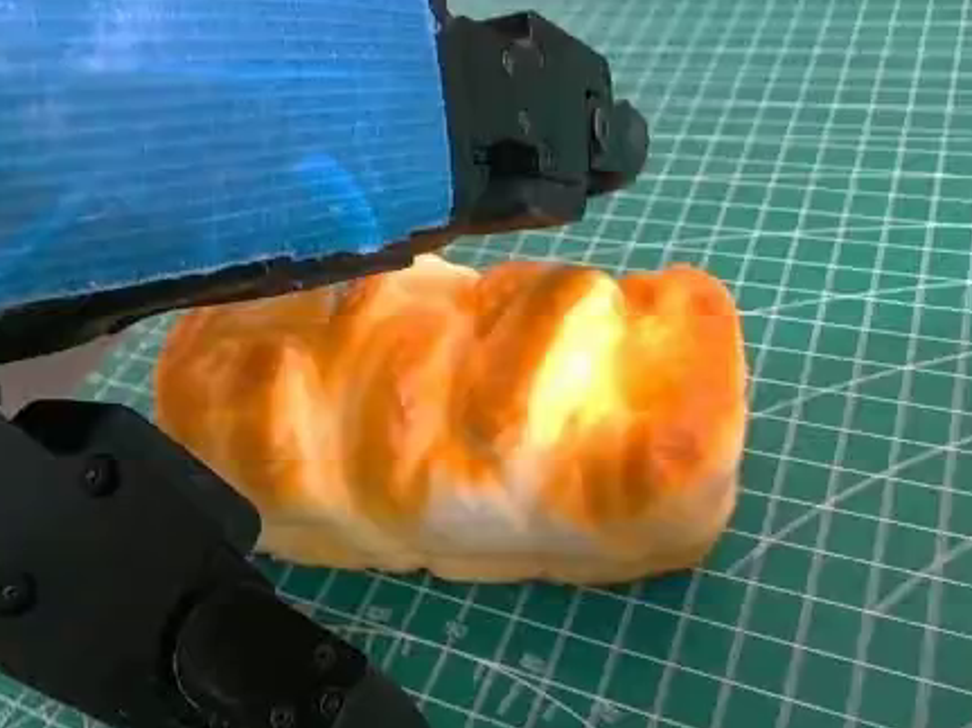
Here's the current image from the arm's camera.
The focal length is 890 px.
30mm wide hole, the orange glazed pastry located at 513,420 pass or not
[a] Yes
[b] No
[b] No

